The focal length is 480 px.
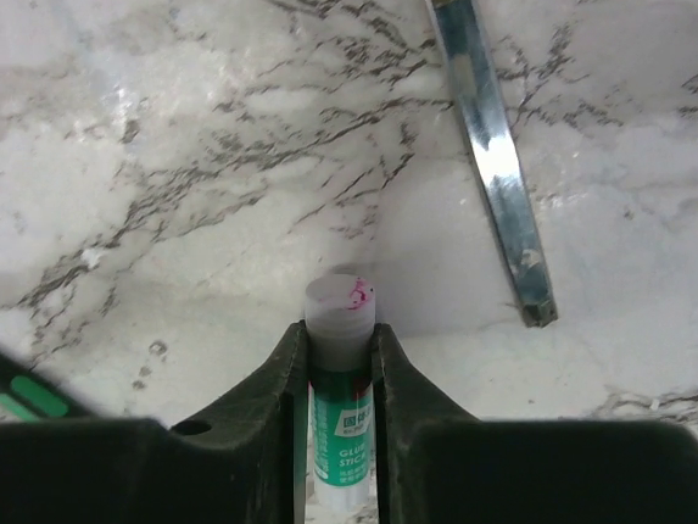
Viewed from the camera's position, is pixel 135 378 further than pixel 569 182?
Yes

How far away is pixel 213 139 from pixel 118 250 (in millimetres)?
49

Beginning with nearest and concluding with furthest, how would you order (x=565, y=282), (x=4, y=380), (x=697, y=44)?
1. (x=697, y=44)
2. (x=565, y=282)
3. (x=4, y=380)

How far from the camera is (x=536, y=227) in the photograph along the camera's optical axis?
0.431ft

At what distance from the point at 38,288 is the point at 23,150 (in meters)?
0.046

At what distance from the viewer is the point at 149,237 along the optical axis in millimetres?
148

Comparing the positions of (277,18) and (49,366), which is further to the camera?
(49,366)

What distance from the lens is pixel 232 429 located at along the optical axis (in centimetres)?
7.2

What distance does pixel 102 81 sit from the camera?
0.425 feet

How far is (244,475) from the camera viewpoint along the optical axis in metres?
0.053

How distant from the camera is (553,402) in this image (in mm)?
159

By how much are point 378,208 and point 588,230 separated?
0.198 feet

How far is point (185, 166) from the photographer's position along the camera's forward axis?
137mm

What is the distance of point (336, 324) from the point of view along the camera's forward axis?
0.131 metres

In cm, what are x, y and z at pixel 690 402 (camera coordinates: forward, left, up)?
(15.4, -11.5, -4.7)

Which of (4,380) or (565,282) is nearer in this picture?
(565,282)

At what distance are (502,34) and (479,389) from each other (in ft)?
0.355

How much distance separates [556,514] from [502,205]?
0.355ft

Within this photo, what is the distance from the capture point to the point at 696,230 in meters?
0.130

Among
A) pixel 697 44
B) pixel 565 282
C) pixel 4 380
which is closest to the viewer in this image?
pixel 697 44

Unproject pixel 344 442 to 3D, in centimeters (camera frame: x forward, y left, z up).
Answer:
(14.4, 0.1, -5.5)

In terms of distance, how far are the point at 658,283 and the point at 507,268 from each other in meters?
0.045

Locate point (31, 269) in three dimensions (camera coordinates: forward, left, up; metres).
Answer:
(0.157, 0.103, -0.003)
